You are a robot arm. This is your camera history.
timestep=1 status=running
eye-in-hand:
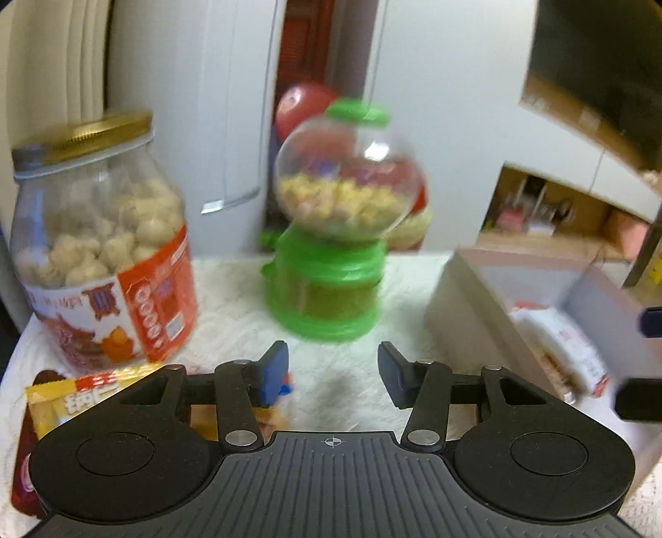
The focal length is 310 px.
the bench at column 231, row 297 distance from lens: 226 mm
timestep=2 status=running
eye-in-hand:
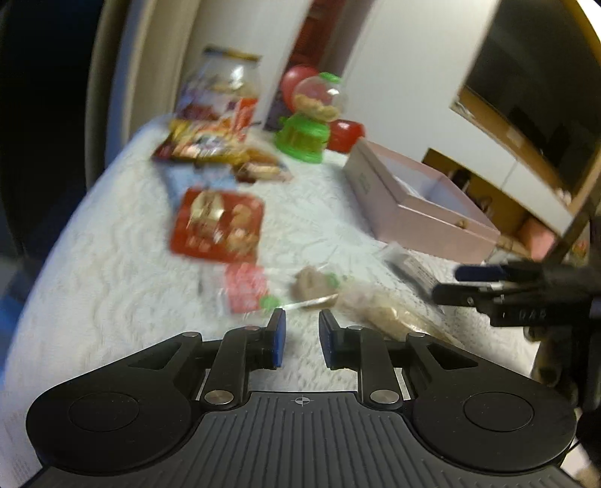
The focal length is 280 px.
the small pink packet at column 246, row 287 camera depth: 195 mm
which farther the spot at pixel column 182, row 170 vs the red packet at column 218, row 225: The spot at pixel column 182, row 170
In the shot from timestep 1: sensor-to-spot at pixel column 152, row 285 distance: 138 mm
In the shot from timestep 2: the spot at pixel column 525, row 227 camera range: 1724 mm
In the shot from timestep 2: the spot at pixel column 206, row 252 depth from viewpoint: 201 mm
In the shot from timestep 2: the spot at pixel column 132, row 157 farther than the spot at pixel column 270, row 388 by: 127 mm
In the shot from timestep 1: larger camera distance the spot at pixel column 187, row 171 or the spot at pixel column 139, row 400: The spot at pixel column 187, row 171
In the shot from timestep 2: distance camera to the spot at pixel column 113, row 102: 429 mm
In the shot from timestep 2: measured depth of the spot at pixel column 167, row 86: 514 mm
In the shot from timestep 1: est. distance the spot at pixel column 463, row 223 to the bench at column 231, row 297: 822 mm
